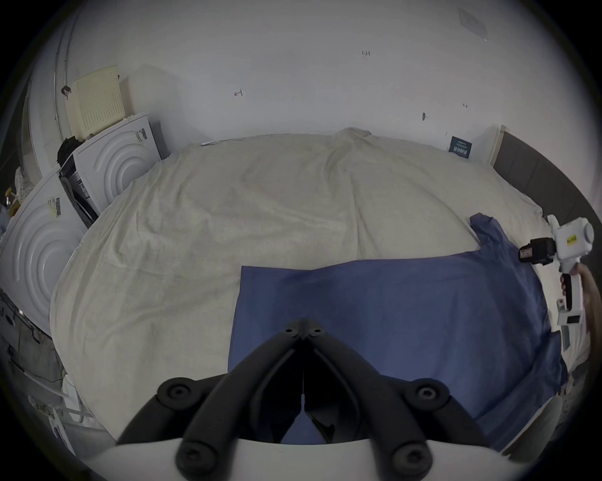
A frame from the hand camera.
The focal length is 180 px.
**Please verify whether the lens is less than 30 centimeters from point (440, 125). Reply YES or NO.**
NO

